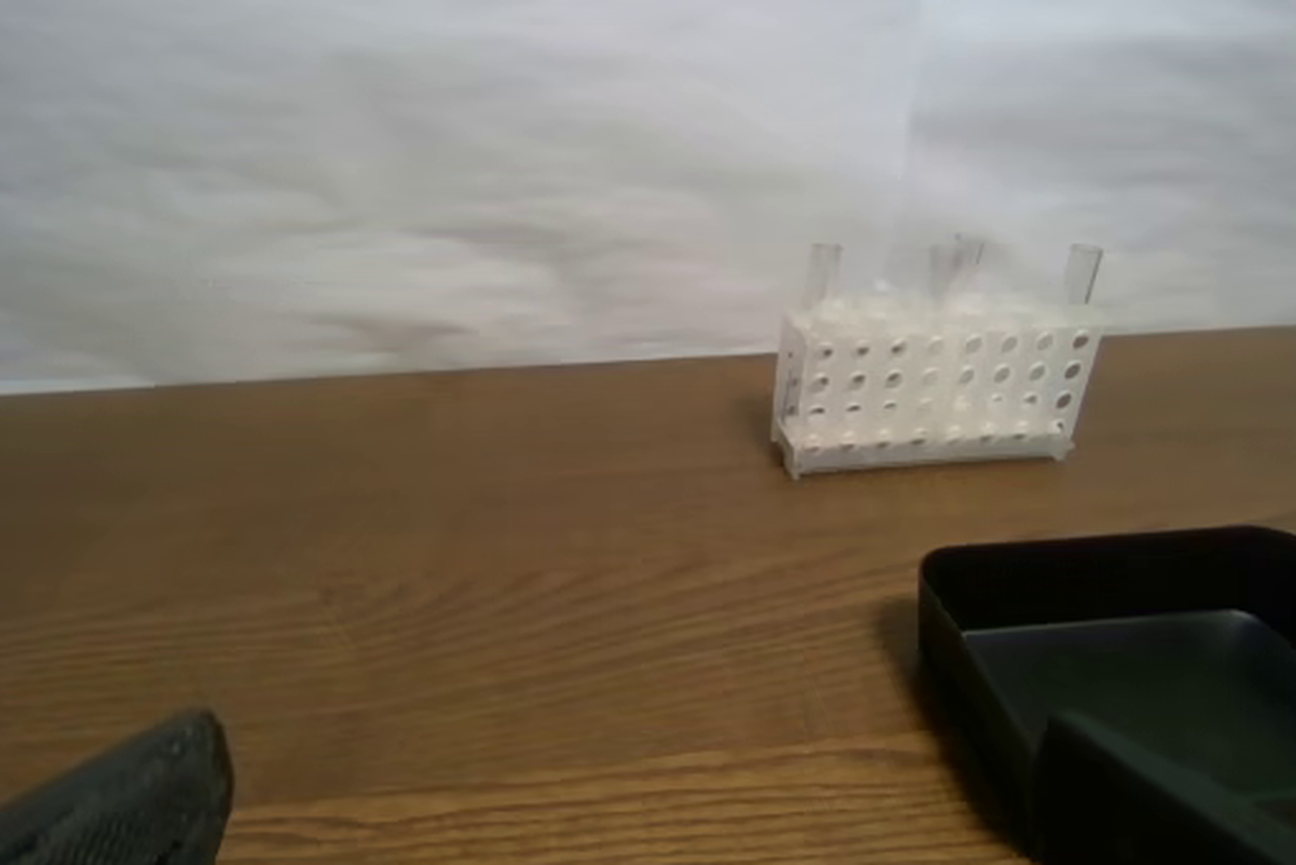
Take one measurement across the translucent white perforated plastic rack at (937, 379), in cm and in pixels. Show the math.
Real size ≈ 18.2 cm
Opposite edges: (780, 362), (1097, 346)
Size in the image = √((1097 - 780)² + (362 - 346)²) = 317 px
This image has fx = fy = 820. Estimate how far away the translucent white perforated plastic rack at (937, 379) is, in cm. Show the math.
Depth = focal length · real size / size in the image = 820 · 18.2 / 317 = 47.1 cm
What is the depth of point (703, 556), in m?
0.42
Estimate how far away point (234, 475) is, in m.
0.49
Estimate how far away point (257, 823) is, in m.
0.29
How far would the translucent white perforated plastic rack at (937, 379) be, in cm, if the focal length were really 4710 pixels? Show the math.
Depth = focal length · real size / size in the image = 4710 · 18.2 / 317 = 270.4 cm
